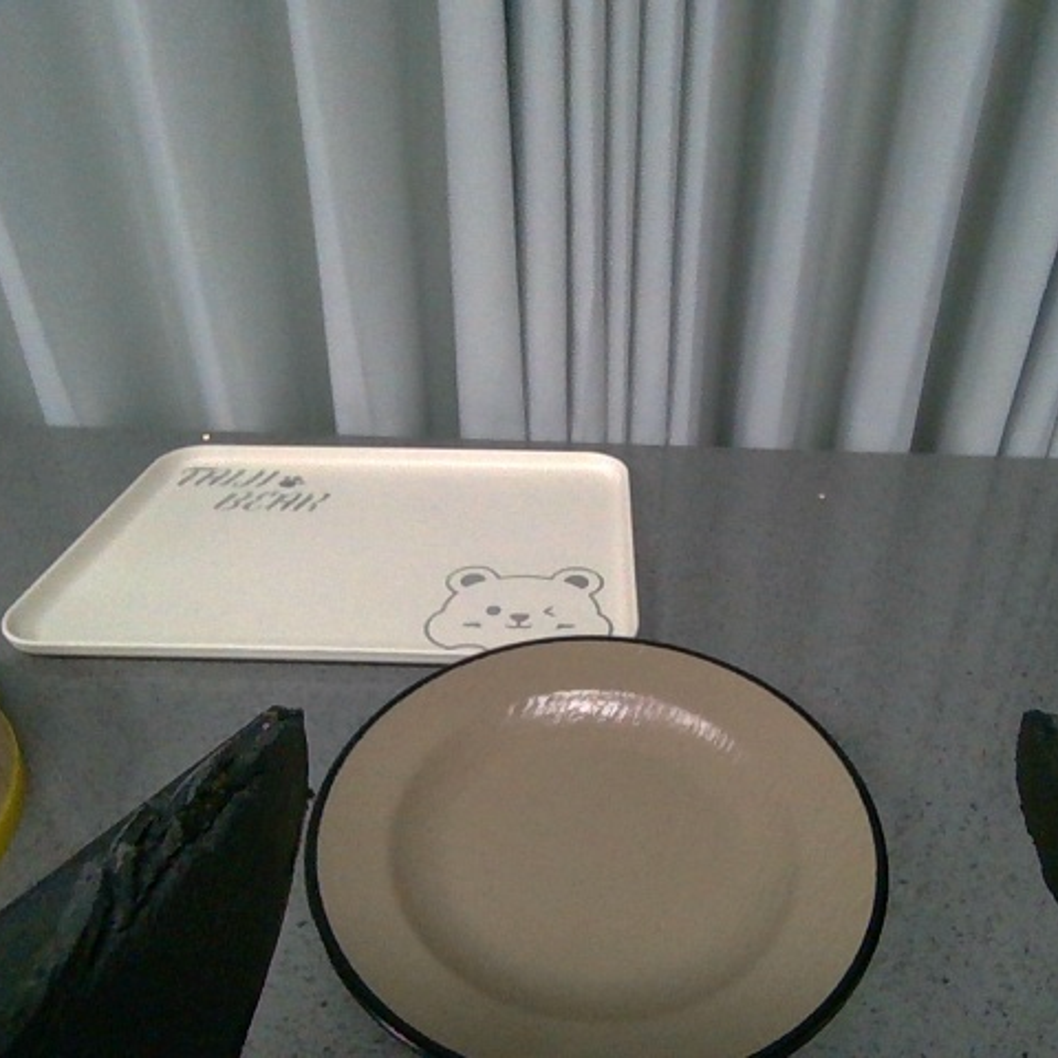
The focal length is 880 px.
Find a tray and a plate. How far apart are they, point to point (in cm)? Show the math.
Tray: at (241, 549), depth ≈ 60.4 cm
Plate: at (587, 847), depth ≈ 37.0 cm
Gap in the image plane ≈ 26.5 cm
Depth gap = 60.4 − 37.0 = 23.4 cm
Straight-line distance = √(gap in the image plane² + depth gap²) = √(26.5² + 23.4²) = 35.4 cm
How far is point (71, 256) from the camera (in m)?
0.72
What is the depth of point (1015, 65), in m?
0.60
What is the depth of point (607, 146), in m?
0.63
